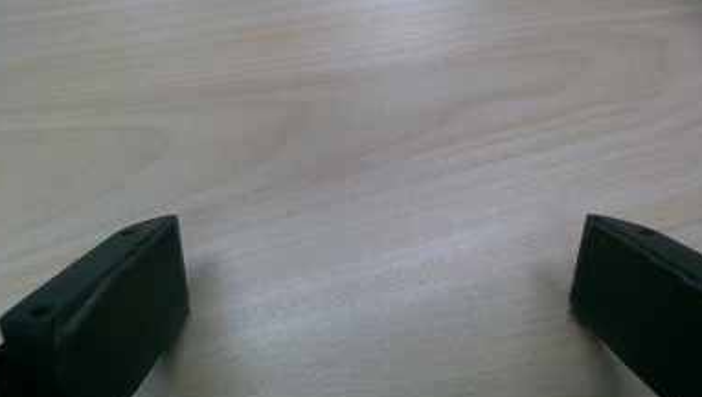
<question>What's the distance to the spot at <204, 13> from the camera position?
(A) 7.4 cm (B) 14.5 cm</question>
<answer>(B)</answer>
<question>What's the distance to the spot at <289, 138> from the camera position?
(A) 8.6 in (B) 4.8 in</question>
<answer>(B)</answer>
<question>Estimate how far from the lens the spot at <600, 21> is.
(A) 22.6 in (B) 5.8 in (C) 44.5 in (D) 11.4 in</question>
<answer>(B)</answer>
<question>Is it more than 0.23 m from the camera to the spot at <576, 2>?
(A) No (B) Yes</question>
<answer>(A)</answer>
